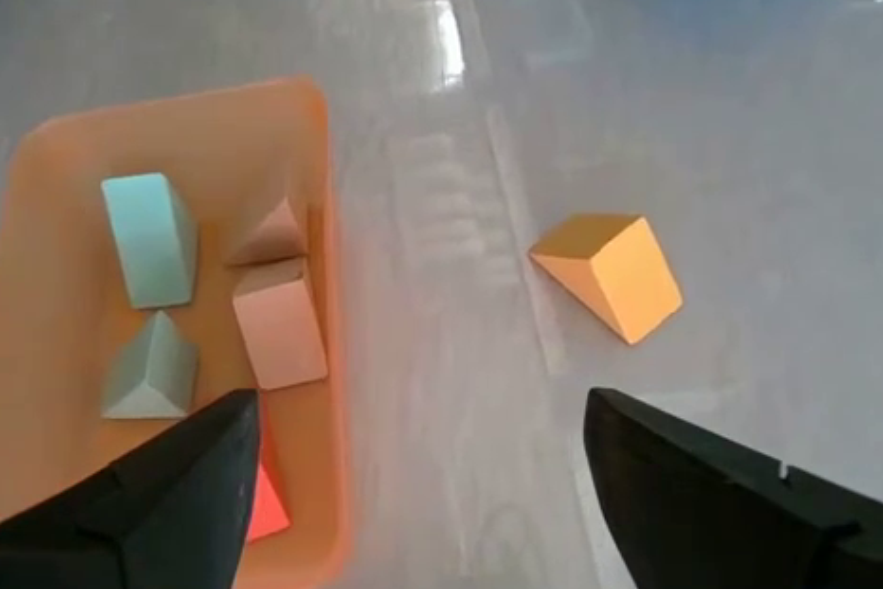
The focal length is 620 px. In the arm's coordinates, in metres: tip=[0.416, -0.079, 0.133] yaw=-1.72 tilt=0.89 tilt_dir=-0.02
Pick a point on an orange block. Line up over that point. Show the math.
Orange block: at (614, 273)
Where the gripper would land: (439, 554)
Error right in the image ≈ 0.072 m
Error up in the image ≈ 0.094 m
Image right, in the arm's axes = (cos(yaw), sin(yaw)) = (cos(-1.72), sin(-1.72)) = (-0.149, -0.989)
Image up, in the arm's axes = (-sin(yaw), cos(yaw)) = (0.989, -0.149)
Move = error right × image right + error up × image up = 0.072 × (-0.149, -0.989) + 0.094 × (0.989, -0.149) = (0.082, -0.085) m
Goal = tip + move = (0.416, -0.079) + (0.082, -0.085) = (0.498, -0.164) m
Distance to move = √(0.082² + (-0.085)²) = 0.118 m
Already lined up (within 0.02 m)? 0.118 ≥ 0.02, so no
